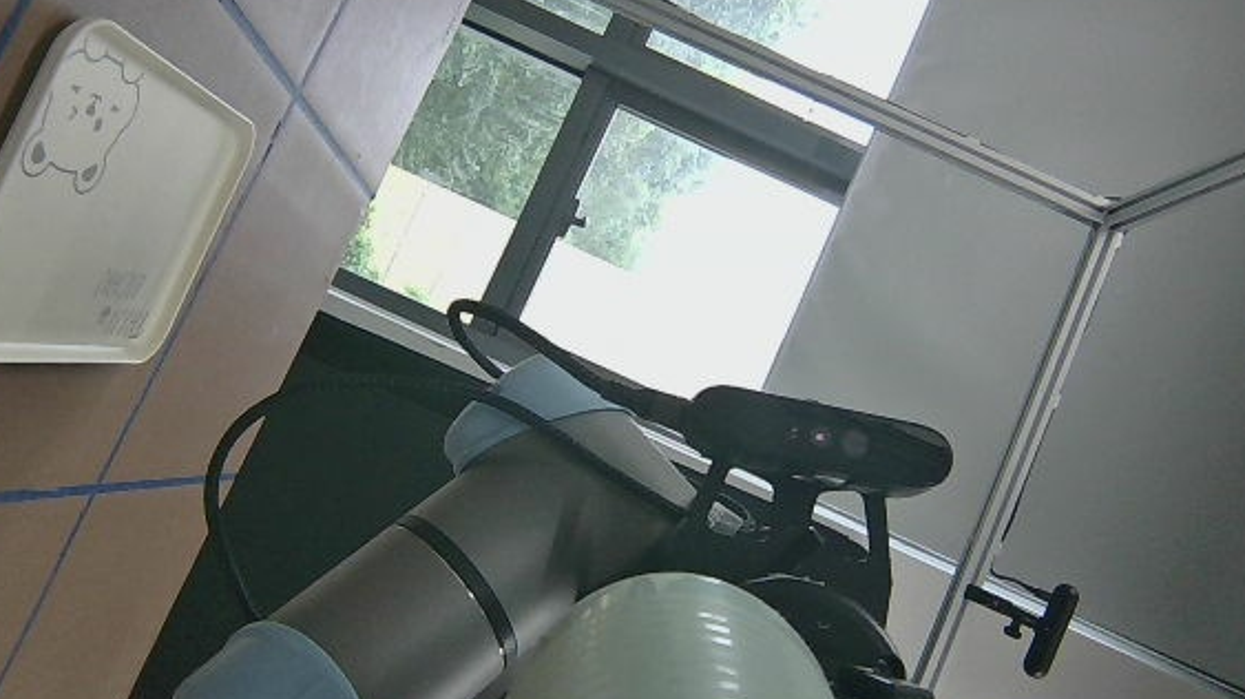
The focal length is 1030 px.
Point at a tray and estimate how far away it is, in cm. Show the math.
Pixel: (107, 193)
Opposite edges: (27, 361), (169, 64)
Apparent span = sqrt((169 - 27)^2 + (361 - 64)^2) = 329 px
Actual span: about 22.4 cm
Distance from the camera = focal length * actual span / apparent span = 1030 * 22.4 / 329 = 70.1 cm
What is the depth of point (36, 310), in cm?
68.5
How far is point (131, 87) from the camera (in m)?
0.681
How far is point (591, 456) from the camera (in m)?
0.440
